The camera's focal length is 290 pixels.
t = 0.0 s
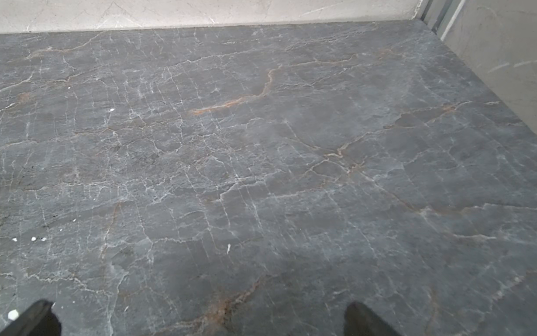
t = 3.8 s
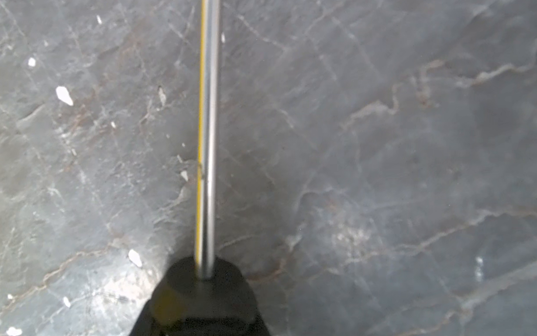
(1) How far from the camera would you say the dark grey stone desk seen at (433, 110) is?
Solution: From where the picture was taken, the dark grey stone desk seen at (433, 110) is about 9.5 cm away.
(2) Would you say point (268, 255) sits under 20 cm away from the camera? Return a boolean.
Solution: true
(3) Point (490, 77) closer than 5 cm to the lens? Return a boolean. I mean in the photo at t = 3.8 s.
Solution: false
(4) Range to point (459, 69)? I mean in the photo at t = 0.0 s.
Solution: The camera's distance to point (459, 69) comes out to 36.7 cm.
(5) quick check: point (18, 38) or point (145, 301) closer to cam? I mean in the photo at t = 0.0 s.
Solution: Between point (18, 38) and point (145, 301), the one that comes first in depth is point (145, 301).
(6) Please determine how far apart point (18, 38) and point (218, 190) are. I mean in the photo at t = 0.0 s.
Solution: A string stretched from point (18, 38) to point (218, 190) would measure 35.7 cm.
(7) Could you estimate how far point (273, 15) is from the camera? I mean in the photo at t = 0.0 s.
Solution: Point (273, 15) appears at a camera distance of 40.7 cm.
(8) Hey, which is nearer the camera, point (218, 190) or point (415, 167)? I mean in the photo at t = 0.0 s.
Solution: Of point (218, 190) and point (415, 167), nearest the camera position is point (218, 190).
